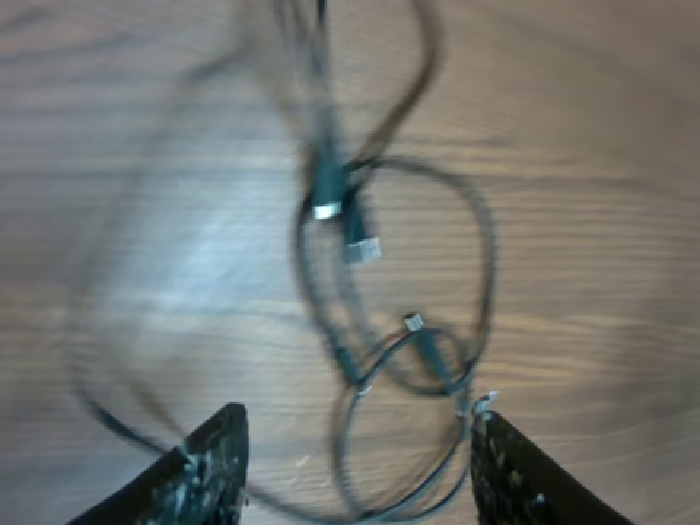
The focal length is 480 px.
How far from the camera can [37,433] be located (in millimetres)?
200

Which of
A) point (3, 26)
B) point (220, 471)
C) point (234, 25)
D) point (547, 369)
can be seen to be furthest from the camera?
point (547, 369)

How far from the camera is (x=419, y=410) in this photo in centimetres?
28.4

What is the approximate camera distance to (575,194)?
354 millimetres

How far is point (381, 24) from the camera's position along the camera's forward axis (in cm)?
28.2

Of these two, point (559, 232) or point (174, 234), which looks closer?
point (174, 234)

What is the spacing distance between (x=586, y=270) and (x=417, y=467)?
0.199 metres

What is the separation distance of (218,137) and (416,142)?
0.119 metres

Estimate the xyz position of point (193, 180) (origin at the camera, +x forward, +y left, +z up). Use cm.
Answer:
(23.1, 7.5, 4.0)

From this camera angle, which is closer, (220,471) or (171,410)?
(220,471)

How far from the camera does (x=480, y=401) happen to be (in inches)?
12.02

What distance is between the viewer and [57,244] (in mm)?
205

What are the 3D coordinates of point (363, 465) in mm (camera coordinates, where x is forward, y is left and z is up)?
(266, -8, -115)

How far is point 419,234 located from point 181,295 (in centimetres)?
14.1

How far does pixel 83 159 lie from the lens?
0.211 metres

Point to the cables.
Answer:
(395, 366)

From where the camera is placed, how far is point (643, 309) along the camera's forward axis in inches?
15.31

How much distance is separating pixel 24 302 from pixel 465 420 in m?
0.247
